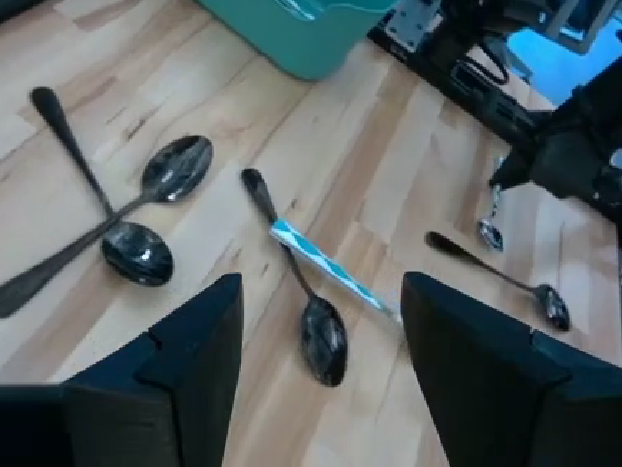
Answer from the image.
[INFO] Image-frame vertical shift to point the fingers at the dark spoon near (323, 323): down
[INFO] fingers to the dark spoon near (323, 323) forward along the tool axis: 0.22 m
